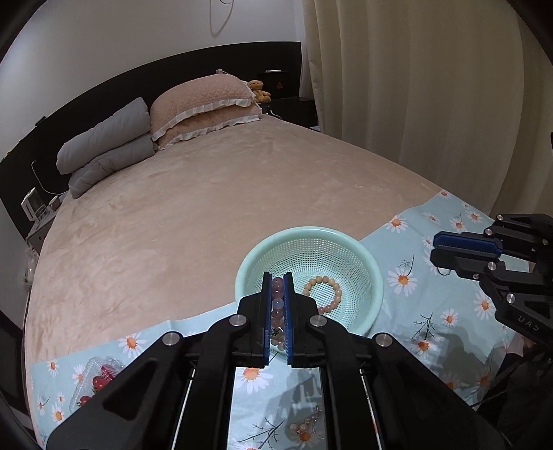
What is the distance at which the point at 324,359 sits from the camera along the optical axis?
2.52 inches

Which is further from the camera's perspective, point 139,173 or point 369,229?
point 139,173

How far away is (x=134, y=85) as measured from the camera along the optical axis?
3.207 feet

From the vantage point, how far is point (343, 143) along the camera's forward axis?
0.857 m

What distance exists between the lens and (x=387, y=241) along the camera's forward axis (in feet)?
1.339

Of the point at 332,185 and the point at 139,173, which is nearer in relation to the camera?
the point at 332,185

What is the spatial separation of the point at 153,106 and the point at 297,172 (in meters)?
1.074

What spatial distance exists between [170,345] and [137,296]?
39.7 centimetres

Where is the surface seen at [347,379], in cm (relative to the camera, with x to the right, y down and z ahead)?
(2.1, 4.6, 4.9)

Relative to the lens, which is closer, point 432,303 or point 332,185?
point 432,303

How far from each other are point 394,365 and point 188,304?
36.3cm

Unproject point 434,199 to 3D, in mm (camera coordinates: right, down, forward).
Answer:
(480, -79, 518)

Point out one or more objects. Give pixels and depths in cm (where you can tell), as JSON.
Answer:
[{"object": "tomato box", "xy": [94, 386]}, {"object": "peach bead bracelet", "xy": [323, 291]}, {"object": "pinkish bead necklace", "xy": [277, 305]}, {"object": "pale blue daisy-print cloth", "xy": [433, 298], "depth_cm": 29.9}, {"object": "mint green mesh plastic basket", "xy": [376, 295]}, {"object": "beige-covered bed", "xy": [214, 214], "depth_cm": 53.2}]

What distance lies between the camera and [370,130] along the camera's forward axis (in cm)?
120.8

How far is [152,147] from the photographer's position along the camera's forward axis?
1.008 metres

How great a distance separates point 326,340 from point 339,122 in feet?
5.317

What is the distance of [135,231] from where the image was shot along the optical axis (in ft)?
1.682

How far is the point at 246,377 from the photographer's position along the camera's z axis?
0.249m
